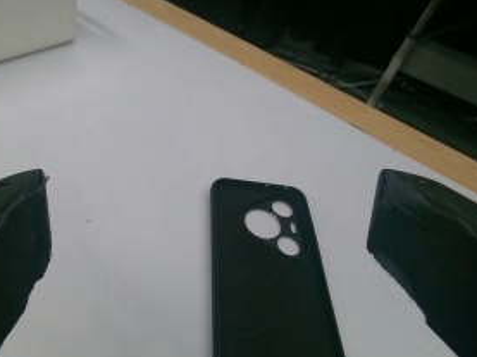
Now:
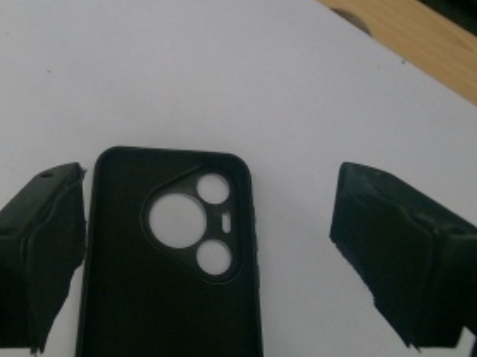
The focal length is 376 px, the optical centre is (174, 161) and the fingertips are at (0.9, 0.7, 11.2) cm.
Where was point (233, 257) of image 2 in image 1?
[300, 247]
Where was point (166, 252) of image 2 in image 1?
[258, 239]
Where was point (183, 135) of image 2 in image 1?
[259, 178]
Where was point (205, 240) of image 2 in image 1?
[281, 236]
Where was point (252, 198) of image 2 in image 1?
[310, 213]
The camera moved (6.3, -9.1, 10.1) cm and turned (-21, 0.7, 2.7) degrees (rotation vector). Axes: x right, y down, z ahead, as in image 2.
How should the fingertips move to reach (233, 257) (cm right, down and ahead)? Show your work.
In image 1: (300, 247)
Lens distortion: small
With the camera's turn undone = (300, 247) rotated by (21, -0.7, -2.7) degrees = (294, 102)
Disparity in y = 102 - 257 = -155 px
Pixels from centre = 102 - 161 = -59 px
Depth = (focal length × move down - pixels from centre × move ahead) / disparity = (376 × (-9.1) - (-59) × 10.1) / (-155) = (-3421.6 - (-595.9)) / (-155) = -2825.7 / (-155) = 18.2 cm
Right of the camera = (x - centre x) × depth / focal length = (233 - 174) × 18.2 / 376 = 2.9 cm
Down from the camera = (y - centre y) × depth / focal length = (257 - 161) × 18.2 / 376 = 4.6 cm
From the fingertips = (right, down, depth) - fingertips = (2.9, 4.6, 18.2) - (0.9, 0.7, 11.2) = (2.0, 3.9, 7.0) cm
Between the fingers? no
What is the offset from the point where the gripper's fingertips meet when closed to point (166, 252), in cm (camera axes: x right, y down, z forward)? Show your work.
In image 1: (258, 239)
Lens distortion: small
With the camera's turn undone = (258, 239) rotated by (21, -0.7, -2.7) degrees = (253, 96)
Disparity in y = 96 - 252 = -156 px
Pixels from centre = 96 - 161 = -65 px
Depth = (focal length × move down - pixels from centre × move ahead) / disparity = (376 × (-9.1) - (-65) × 10.1) / (-156) = (-3421.6 - (-656.5)) / (-156) = -2765.1 / (-156) = 17.7 cm
Right of the camera = (x - centre x) × depth / focal length = (166 - 174) × 17.7 / 376 = -0.4 cm
Down from the camera = (y - centre y) × depth / focal length = (252 - 161) × 17.7 / 376 = 4.3 cm
From the fingertips = (right, down, depth) - fingertips = (-0.4, 4.3, 17.7) - (0.9, 0.7, 11.2) = (-1.3, 3.6, 6.5) cm
Between the fingers? no
